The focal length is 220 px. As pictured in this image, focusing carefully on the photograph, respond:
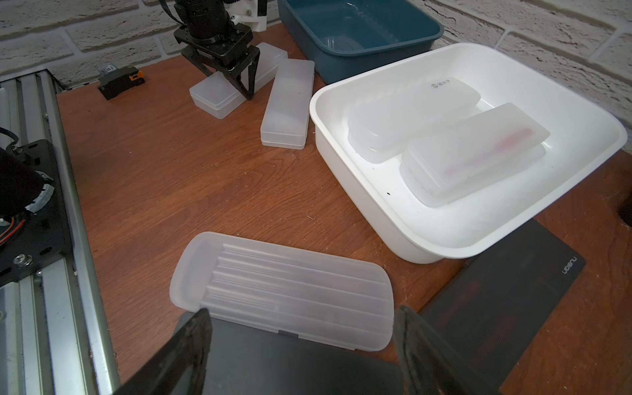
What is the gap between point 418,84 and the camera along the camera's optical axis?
367 mm

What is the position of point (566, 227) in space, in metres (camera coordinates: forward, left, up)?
(0.280, -0.332, -0.039)

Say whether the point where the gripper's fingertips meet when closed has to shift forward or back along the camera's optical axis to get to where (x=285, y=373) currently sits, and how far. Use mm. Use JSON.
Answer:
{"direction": "forward", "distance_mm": 80}

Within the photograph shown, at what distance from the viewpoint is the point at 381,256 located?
25.6cm

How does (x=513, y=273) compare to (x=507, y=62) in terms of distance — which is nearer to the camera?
(x=513, y=273)

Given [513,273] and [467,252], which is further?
[513,273]

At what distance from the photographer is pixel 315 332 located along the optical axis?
200mm

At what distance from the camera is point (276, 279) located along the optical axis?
223 mm

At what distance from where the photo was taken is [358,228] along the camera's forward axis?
27.4 cm

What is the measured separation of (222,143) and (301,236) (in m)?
0.187

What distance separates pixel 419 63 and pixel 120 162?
474mm

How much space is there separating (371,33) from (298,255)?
0.550 metres

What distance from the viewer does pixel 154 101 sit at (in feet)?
1.270

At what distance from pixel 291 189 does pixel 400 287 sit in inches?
6.64

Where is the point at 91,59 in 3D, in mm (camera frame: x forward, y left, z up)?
(453, 437, 258)

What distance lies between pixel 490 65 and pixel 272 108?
363 millimetres

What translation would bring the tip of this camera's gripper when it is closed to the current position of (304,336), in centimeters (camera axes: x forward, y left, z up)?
(10.3, 0.1, -6.9)

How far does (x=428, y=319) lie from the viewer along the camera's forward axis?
203mm

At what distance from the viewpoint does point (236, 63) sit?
1.081 feet

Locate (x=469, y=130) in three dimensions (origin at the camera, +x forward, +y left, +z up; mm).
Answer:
(293, -218, 79)

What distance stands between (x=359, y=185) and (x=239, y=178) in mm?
167

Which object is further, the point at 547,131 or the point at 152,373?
the point at 547,131

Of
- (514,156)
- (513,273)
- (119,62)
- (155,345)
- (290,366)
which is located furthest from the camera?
(119,62)

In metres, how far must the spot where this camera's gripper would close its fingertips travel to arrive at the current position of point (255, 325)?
0.128

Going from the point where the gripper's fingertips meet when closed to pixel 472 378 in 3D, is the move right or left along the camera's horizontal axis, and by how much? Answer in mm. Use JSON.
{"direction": "right", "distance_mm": 47}

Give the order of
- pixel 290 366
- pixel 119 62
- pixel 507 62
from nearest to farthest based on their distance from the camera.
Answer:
pixel 290 366 < pixel 507 62 < pixel 119 62

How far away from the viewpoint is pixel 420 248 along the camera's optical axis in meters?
0.192
